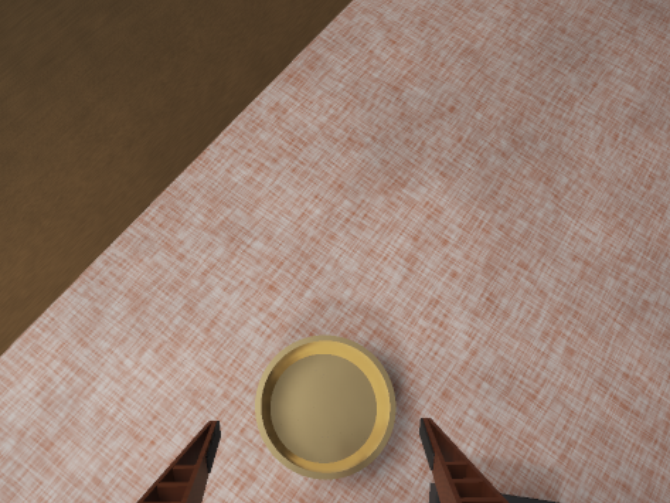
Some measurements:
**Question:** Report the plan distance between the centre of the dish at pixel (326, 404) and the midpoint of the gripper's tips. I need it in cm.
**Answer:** 1.8 centimetres

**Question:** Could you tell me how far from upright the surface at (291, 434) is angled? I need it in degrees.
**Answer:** 90 degrees

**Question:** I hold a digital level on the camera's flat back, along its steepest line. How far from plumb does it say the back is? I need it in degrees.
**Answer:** 65 degrees

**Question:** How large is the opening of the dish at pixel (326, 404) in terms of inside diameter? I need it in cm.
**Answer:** 7.2 centimetres

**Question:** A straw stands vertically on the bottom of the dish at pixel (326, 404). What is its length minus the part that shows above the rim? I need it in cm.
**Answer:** 1.6 centimetres

